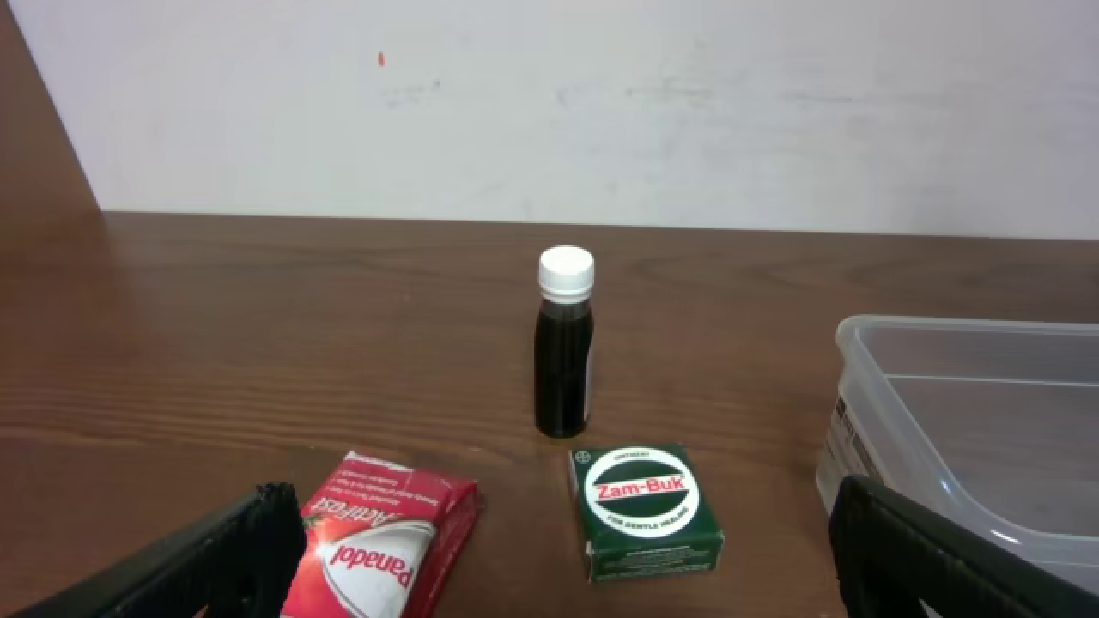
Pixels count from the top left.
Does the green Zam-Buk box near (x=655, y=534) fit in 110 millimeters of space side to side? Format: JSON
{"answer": true}
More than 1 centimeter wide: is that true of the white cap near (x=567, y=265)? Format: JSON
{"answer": true}
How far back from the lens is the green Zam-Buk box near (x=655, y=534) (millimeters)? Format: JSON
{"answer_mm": 257}
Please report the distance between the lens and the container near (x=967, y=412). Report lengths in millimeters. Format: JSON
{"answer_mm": 297}
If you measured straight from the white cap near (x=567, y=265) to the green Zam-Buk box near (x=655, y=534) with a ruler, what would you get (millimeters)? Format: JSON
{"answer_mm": 137}
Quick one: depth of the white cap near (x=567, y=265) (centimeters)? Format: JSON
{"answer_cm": 29.1}
